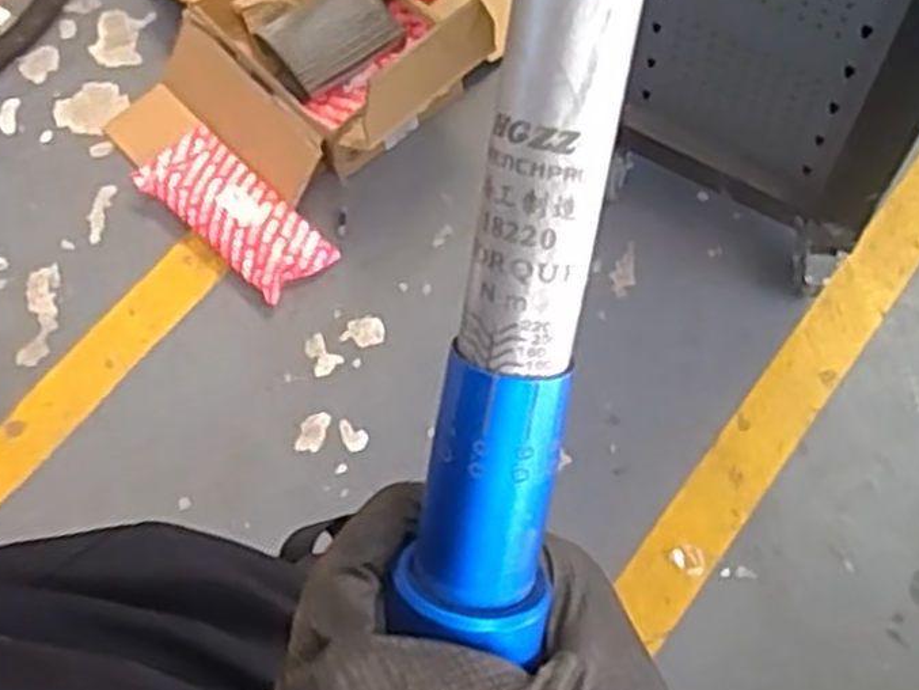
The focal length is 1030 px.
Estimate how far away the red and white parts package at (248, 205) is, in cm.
168.7
